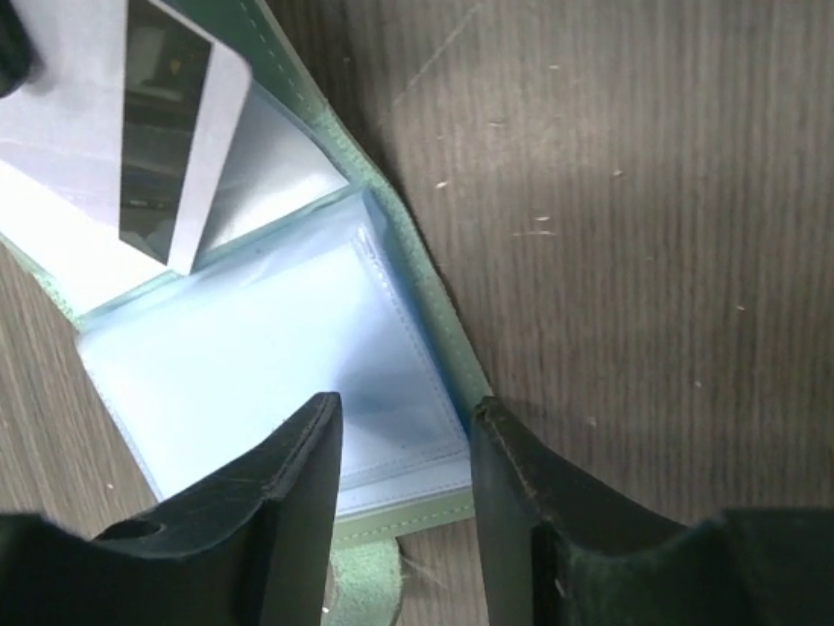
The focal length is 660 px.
After a top-bottom mirror of this image, would the credit card at (158, 110) sit in the right or left half? Left
For the credit card at (158, 110) to come late in a sideways sweep across the picture, which side should the sweep start on, right or left? Right
